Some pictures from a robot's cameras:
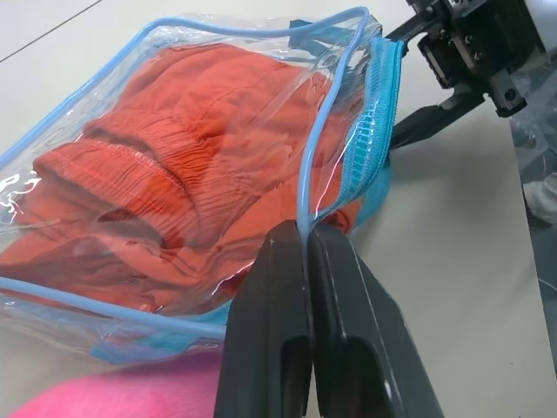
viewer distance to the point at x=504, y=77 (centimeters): 18.7
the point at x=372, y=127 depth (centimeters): 11.0
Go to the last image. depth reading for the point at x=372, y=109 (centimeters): 11.6
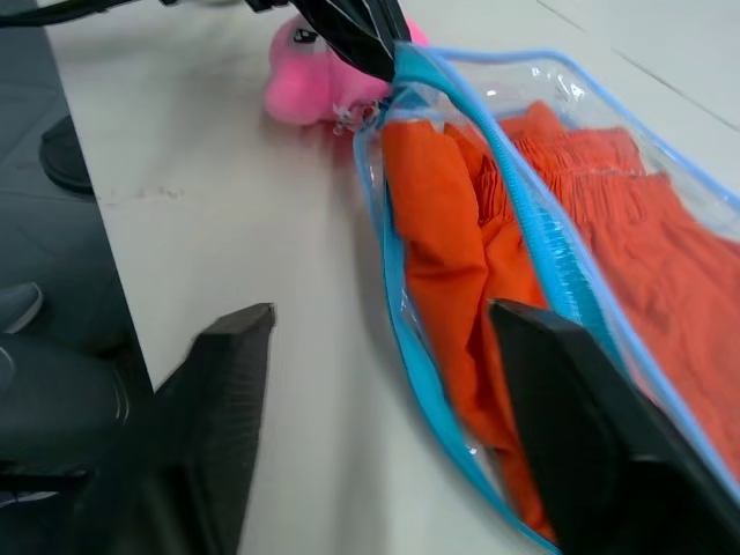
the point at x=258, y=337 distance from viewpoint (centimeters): 8.7
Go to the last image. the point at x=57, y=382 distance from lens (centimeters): 32.1
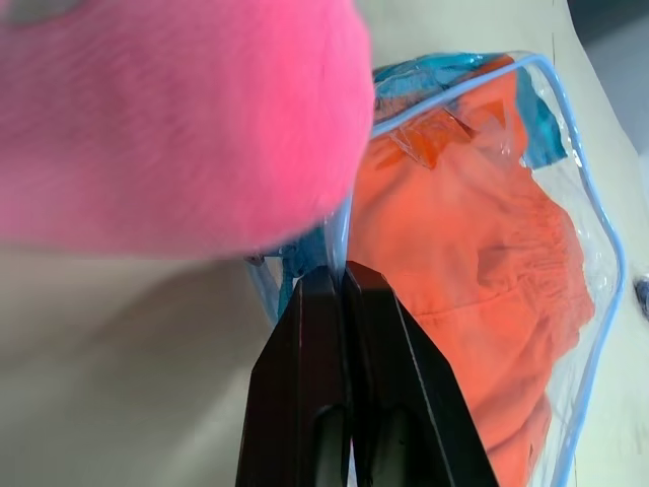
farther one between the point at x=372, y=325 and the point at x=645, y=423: point at x=645, y=423
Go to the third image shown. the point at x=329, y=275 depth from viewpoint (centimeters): 7.6
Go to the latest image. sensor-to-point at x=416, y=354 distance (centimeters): 6.5
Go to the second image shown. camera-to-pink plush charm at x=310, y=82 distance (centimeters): 23.2
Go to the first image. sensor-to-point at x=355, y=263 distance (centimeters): 7.1
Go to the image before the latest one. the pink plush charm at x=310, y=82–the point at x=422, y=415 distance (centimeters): 17.0
